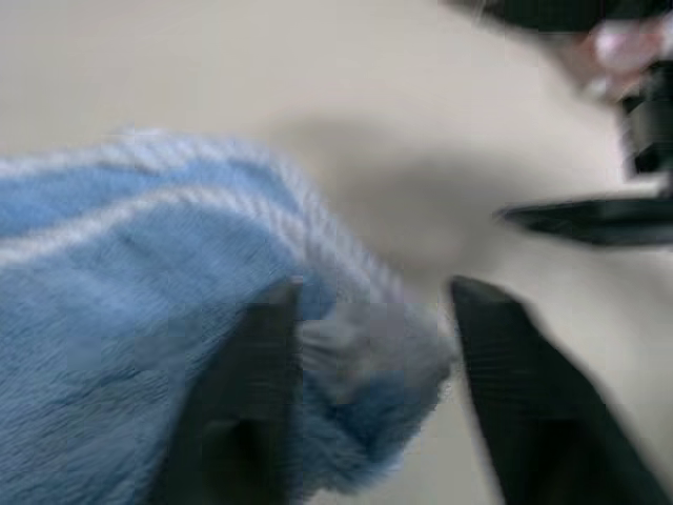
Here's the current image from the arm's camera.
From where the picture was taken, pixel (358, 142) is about 23.9 centimetres away.
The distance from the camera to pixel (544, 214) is 13.7 centimetres.
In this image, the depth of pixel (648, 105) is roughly 15.0 centimetres.
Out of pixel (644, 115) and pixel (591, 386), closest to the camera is pixel (591, 386).
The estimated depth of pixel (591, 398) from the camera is 6.8 centimetres.
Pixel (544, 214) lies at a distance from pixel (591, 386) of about 8.0 centimetres.
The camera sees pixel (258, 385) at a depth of 6.9 centimetres.
